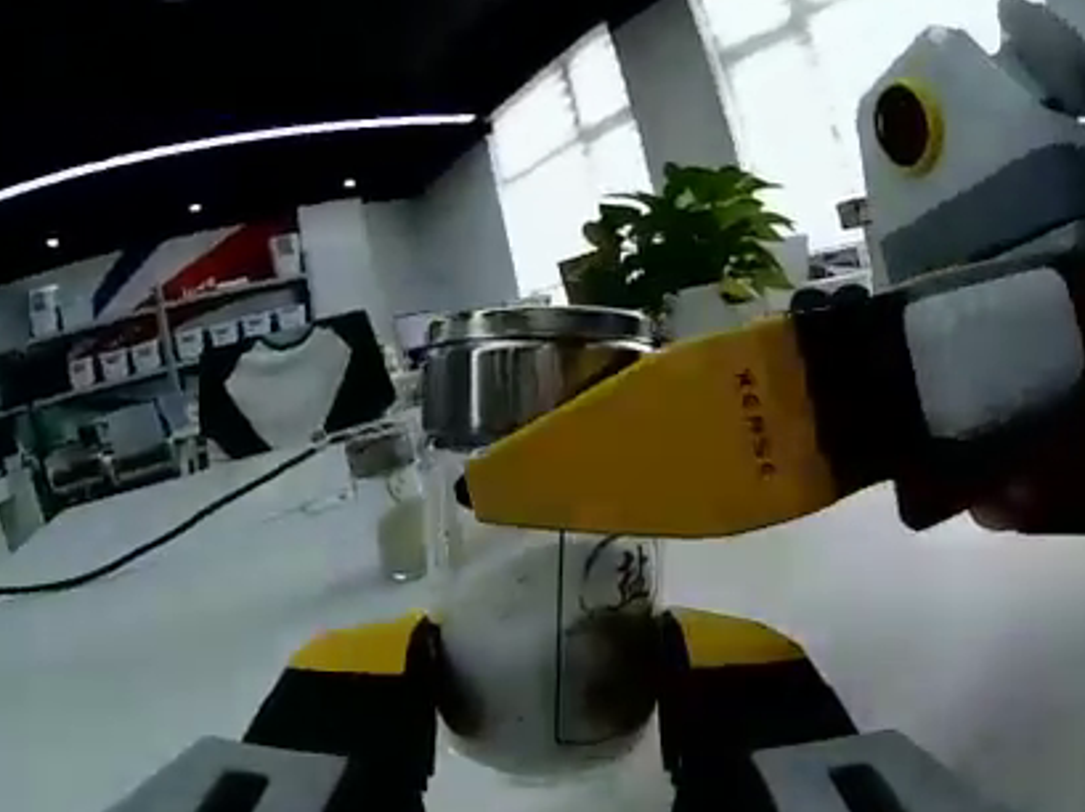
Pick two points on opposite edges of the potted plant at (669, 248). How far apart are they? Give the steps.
Real span ≈ 36.2 cm
Edges: (590, 242), (775, 257)
Span in pixels = √((775 − 590)² + (257 − 242)²) = 186 px
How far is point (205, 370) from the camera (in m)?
1.134
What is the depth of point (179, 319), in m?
4.169
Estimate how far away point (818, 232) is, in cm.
232.5
